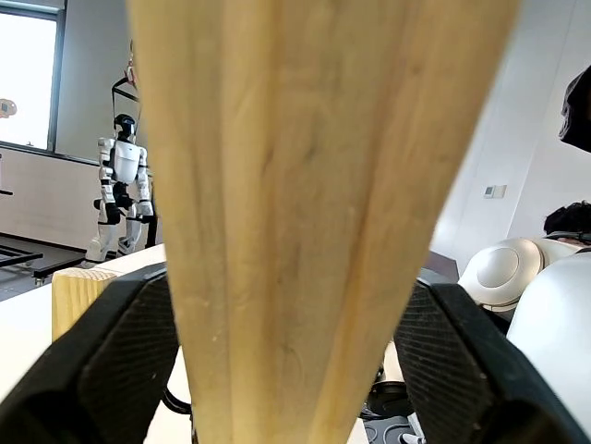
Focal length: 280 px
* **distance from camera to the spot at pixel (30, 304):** 549 millimeters
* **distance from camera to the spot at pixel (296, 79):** 34 millimeters
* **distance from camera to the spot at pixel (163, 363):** 77 millimeters
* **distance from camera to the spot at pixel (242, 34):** 32 millimeters
